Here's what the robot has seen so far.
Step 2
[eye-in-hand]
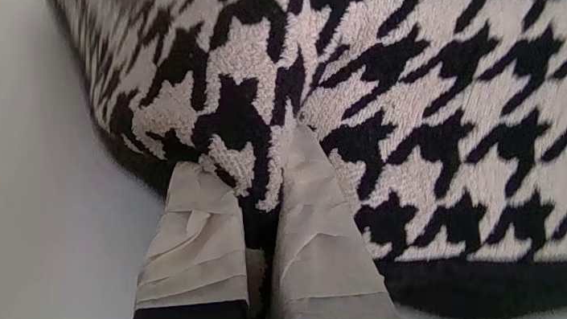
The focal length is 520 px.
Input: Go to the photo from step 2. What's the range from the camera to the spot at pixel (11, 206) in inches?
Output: roughly 10.3 in
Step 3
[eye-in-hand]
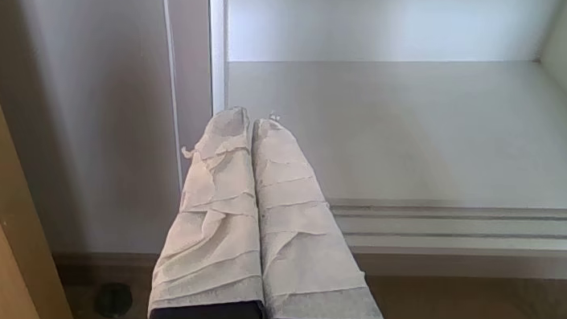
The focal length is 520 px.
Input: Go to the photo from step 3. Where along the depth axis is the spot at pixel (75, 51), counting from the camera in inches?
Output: roughly 23.5 in
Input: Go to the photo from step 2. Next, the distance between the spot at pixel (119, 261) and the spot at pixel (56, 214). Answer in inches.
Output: roughly 1.8 in
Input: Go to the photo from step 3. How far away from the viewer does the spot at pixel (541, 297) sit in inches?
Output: roughly 38.0 in
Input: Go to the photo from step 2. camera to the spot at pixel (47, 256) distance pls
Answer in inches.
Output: roughly 10.0 in
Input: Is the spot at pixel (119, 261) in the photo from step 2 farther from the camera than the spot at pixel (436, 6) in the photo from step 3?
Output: no
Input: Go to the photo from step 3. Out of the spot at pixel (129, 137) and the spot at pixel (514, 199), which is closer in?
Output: the spot at pixel (129, 137)
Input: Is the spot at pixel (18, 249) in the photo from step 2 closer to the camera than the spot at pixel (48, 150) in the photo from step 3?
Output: yes
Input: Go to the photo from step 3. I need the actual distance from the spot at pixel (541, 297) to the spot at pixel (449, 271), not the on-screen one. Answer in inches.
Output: roughly 5.9 in
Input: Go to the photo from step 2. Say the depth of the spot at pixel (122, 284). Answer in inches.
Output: roughly 10.1 in
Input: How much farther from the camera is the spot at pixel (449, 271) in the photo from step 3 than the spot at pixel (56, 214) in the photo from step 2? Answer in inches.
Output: 27.7 in
